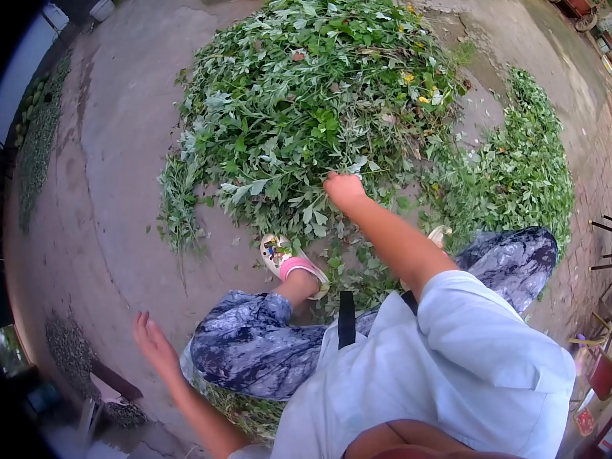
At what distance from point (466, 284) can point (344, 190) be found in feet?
1.006

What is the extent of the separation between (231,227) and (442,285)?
681mm

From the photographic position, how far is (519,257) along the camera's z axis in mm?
297

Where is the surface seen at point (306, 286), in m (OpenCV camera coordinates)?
(0.000, 0.162, 0.654)

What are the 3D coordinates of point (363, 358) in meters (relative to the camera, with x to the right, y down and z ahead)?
(0.062, 0.147, 0.232)

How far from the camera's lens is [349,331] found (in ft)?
1.248

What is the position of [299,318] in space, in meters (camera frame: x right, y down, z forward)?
(-0.027, 0.301, 0.759)

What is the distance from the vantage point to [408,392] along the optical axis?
0.540 ft

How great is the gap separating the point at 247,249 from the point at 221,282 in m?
0.162

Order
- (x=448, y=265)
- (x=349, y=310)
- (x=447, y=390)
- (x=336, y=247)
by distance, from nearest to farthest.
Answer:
(x=447, y=390)
(x=448, y=265)
(x=349, y=310)
(x=336, y=247)

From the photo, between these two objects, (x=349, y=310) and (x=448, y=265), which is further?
(x=349, y=310)

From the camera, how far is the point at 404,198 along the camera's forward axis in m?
0.717

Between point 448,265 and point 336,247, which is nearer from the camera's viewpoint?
point 448,265

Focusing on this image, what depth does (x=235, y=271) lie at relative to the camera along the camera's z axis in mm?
778

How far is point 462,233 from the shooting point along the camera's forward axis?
0.629 metres

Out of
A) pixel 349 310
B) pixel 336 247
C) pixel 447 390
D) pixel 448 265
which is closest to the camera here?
pixel 447 390

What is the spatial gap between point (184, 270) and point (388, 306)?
73.9cm

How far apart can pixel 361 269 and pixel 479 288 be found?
534 mm

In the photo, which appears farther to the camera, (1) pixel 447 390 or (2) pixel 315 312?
(2) pixel 315 312

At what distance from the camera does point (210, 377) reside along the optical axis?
0.317m

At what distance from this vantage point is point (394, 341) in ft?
0.750

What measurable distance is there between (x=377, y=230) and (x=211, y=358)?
351 mm

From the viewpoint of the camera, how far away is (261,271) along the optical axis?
0.773m
